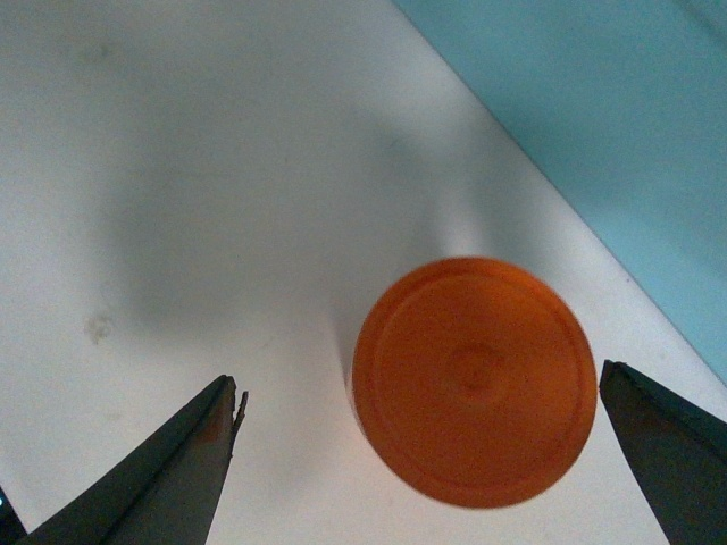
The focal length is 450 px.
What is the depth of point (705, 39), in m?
0.096
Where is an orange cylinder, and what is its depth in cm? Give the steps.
Pixel: (474, 392)
Edge pixels: (395, 284), (554, 483)
Size in pixels = sqrt((554 - 395)^2 + (483 - 284)^2) = 255 px
Real size: about 4.5 cm
Distance from the camera = focal length * real size / size in pixels = 450 * 4.5 / 255 = 7.9 cm
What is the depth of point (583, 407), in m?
0.084
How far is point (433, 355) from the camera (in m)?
0.085
